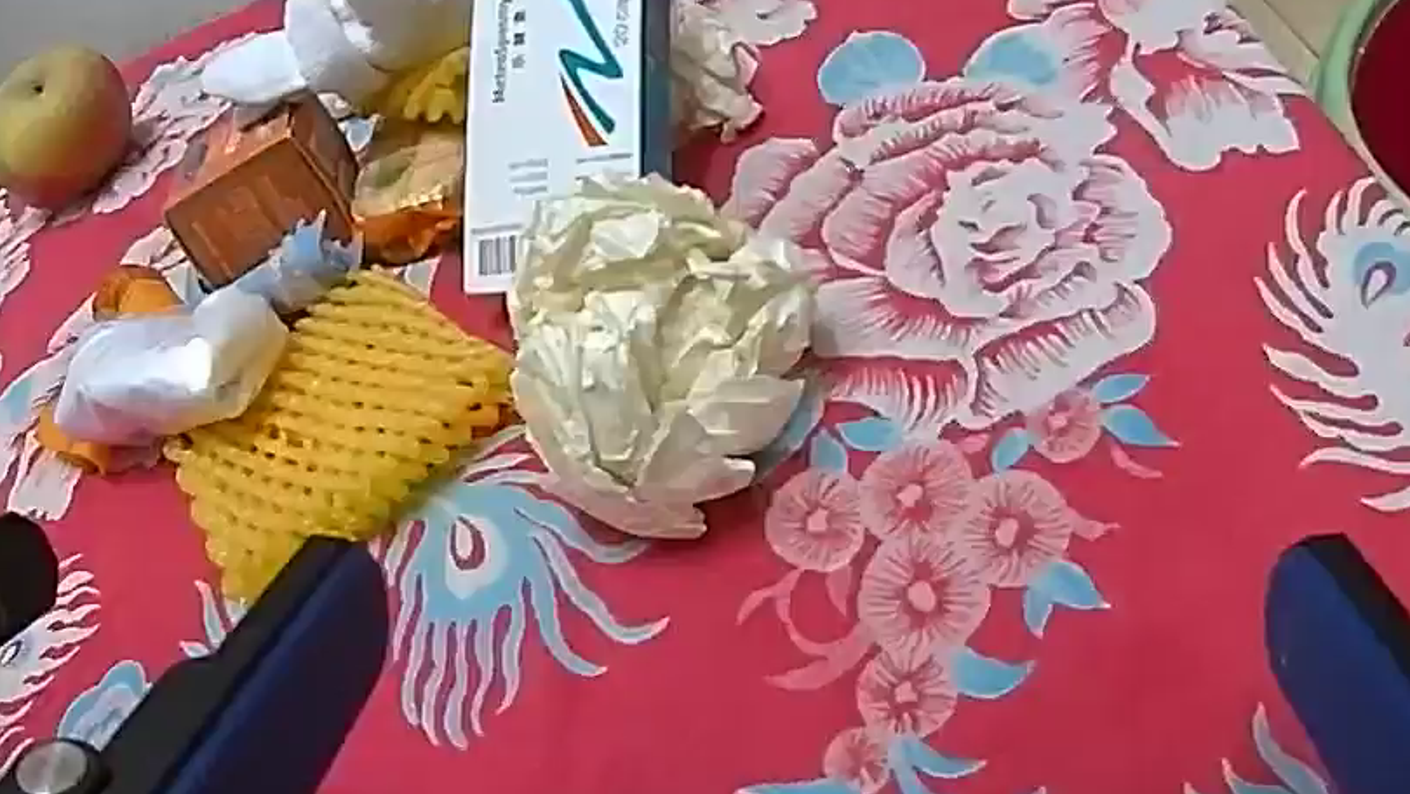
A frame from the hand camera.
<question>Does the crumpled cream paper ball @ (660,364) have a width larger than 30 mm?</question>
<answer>Yes.</answer>
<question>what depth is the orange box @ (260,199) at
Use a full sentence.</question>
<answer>The camera sees the orange box @ (260,199) at a depth of 272 mm.</answer>
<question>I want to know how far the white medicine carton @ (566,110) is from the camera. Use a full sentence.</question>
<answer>The white medicine carton @ (566,110) lies at roughly 251 mm from the camera.</answer>
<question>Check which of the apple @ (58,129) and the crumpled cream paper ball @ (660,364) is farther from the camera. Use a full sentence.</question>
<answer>Between the apple @ (58,129) and the crumpled cream paper ball @ (660,364), the one lying at greater depth is the apple.</answer>
